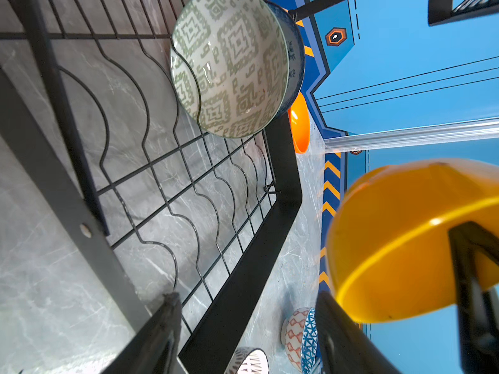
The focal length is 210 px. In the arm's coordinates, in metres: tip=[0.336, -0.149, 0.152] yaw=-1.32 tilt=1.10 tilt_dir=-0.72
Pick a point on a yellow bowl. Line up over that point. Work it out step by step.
Yellow bowl: pixel (370, 226)
Spot straight below the gripper: (95, 259)
Gap right in the image ≈ 0.030 m
Gap up in the image ≈ 0.033 m
Image right, in the arm's axes = (cos(yaw), sin(yaw)) = (cos(-1.32), sin(-1.32)) = (0.248, -0.969)
Image up, in the arm's axes = (-sin(yaw), cos(yaw)) = (0.969, 0.248)
Move = gap right * image right + gap up * image up = 0.030 * (0.248, -0.969) + 0.033 * (0.969, 0.248) = (0.039, -0.021) m
Target = tip + move = (0.336, -0.149) + (0.039, -0.021) = (0.375, -0.170) m
Length of the move = sqrt(0.039^2 + (-0.021)^2) = 0.044 m
Already lined up (within 0.02 m)? 0.044 >= 0.02, so no
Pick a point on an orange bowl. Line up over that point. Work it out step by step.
Orange bowl: pixel (299, 116)
Spot straight below the gripper: (95, 259)
Gap right in the image ≈ 0.343 m
Gap up in the image ≈ 0.204 m
Image right, in the arm's axes = (cos(yaw), sin(yaw)) = (cos(-1.32), sin(-1.32)) = (0.248, -0.969)
Image up, in the arm's axes = (-sin(yaw), cos(yaw)) = (0.969, 0.248)
Move = gap right * image right + gap up * image up = 0.343 * (0.248, -0.969) + 0.204 * (0.969, 0.248) = (0.283, -0.282) m
Target = tip + move = (0.336, -0.149) + (0.283, -0.282) = (0.619, -0.431) m
Length of the move = sqrt(0.283^2 + (-0.282)^2) = 0.400 m
Already lined up (within 0.02 m)? 0.400 >= 0.02, so no
